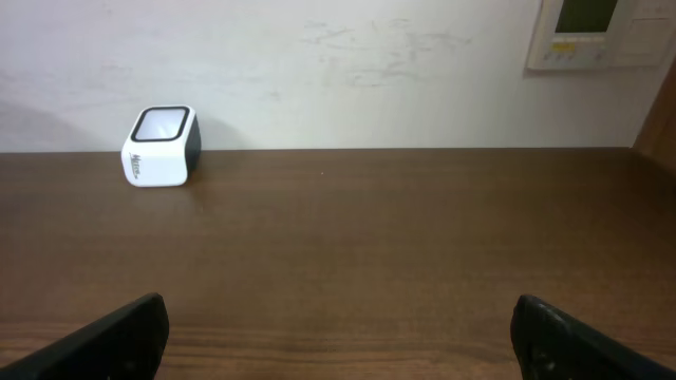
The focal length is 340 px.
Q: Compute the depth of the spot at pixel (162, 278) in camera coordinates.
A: Measured from the camera, the spot at pixel (162, 278) is 0.345 m away.
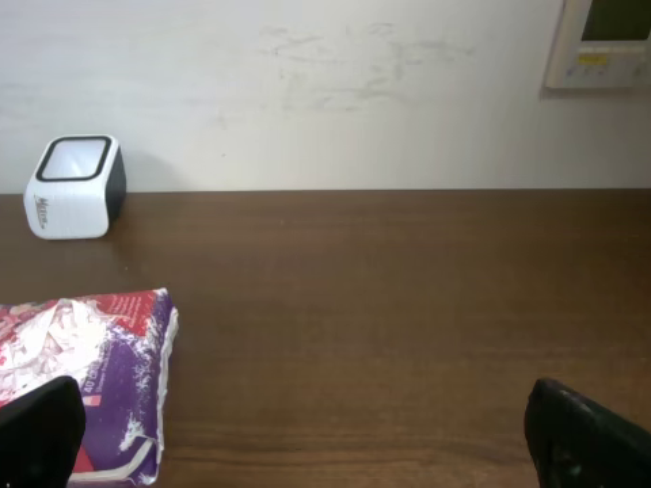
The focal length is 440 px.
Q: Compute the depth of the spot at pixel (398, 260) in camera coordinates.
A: Measured from the camera, the spot at pixel (398, 260) is 0.476 m away.
